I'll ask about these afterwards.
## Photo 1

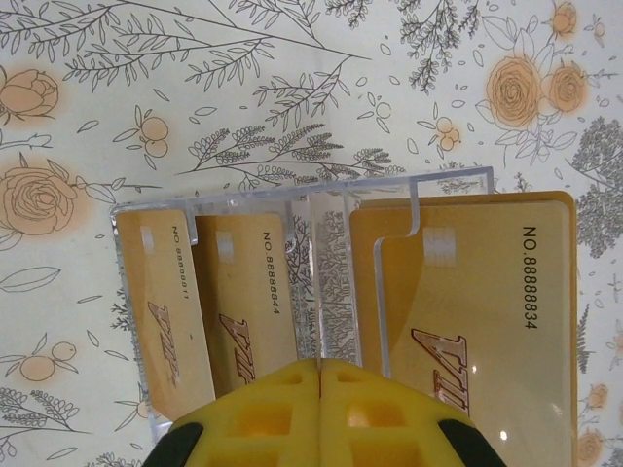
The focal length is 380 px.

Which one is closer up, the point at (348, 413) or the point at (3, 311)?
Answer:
the point at (348, 413)
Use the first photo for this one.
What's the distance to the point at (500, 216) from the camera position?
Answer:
8.8 cm
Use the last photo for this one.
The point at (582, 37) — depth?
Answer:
22.7 cm
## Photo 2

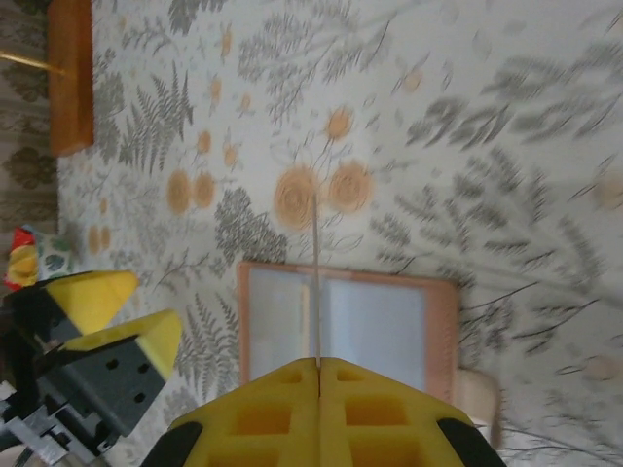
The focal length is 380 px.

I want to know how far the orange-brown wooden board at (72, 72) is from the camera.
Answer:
47.5 cm
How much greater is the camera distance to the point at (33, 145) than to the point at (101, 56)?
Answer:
16.0 cm
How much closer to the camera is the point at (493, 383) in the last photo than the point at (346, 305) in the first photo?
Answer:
2.7 cm
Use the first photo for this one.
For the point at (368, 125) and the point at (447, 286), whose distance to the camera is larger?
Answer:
the point at (368, 125)
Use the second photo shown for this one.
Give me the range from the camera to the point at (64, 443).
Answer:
20.7 cm
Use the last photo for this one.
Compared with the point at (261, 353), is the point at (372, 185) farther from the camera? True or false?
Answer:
false
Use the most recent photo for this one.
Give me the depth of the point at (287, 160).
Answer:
24.9 cm
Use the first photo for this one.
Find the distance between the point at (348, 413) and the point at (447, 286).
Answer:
4.6 cm
